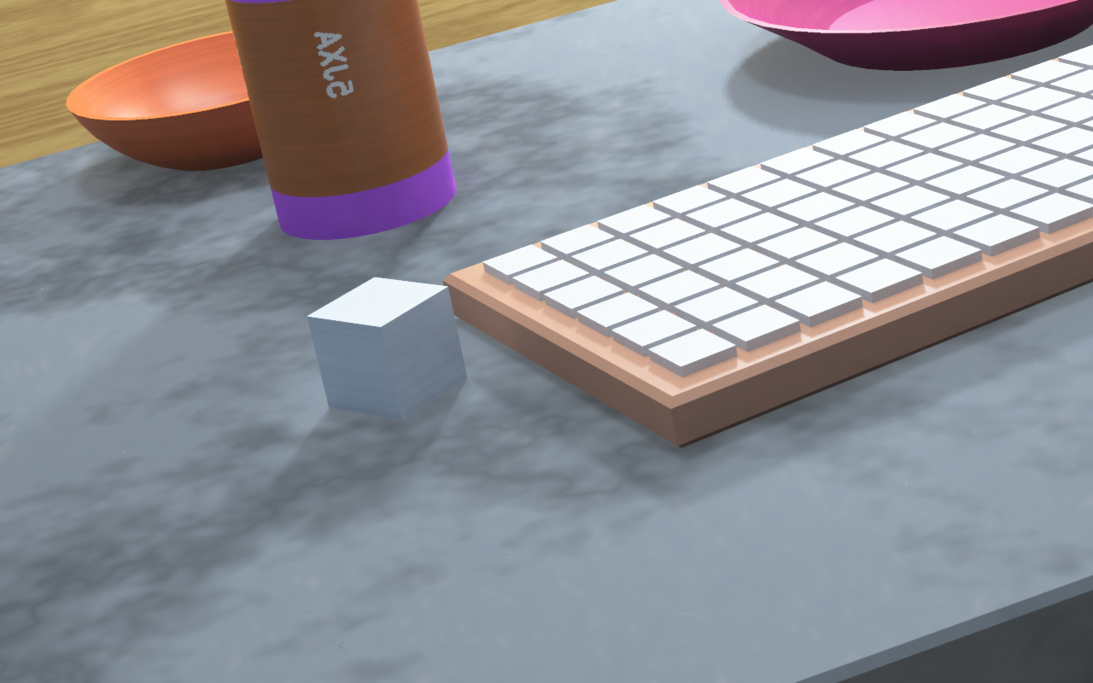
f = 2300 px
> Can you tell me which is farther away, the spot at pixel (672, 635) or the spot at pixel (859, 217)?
spot at pixel (859, 217)
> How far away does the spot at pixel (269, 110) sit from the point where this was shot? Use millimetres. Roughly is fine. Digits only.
743
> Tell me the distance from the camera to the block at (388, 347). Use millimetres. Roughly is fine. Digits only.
599
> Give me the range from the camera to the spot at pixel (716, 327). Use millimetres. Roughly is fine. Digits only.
582
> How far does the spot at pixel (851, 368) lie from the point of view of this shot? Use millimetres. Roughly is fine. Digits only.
576
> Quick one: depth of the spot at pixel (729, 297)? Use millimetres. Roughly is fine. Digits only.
599
